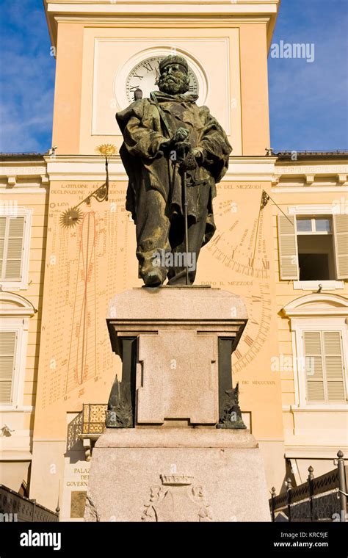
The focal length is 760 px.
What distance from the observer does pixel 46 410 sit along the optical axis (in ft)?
60.2

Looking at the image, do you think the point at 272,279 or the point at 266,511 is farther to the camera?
the point at 272,279

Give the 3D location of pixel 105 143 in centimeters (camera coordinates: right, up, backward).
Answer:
(-191, 377, -2109)

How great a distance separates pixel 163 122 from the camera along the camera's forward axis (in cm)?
688

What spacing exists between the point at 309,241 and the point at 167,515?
17009 mm

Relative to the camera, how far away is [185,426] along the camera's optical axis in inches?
225

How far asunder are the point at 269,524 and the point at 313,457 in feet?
44.8

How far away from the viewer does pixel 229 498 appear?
5320 millimetres

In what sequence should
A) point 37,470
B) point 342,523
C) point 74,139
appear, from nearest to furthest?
point 342,523, point 37,470, point 74,139

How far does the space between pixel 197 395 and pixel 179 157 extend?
2.14 meters

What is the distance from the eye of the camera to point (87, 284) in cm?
1947

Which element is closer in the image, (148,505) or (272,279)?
(148,505)

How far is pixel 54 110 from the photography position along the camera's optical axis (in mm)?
21500

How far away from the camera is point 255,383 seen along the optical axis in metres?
18.7

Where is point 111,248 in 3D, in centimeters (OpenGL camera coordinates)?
(-164, 80, -1984)

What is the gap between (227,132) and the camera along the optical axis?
70.2 ft

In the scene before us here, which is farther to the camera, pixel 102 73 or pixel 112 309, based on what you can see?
pixel 102 73

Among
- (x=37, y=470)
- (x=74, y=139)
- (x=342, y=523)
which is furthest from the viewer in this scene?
(x=74, y=139)

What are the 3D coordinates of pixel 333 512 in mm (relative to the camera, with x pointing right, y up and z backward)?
(1611, -2352, -7656)

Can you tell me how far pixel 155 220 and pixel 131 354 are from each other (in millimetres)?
1284

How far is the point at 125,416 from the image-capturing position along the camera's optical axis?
5.74m

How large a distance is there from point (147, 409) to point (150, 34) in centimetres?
1860

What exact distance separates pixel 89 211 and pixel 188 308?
575 inches
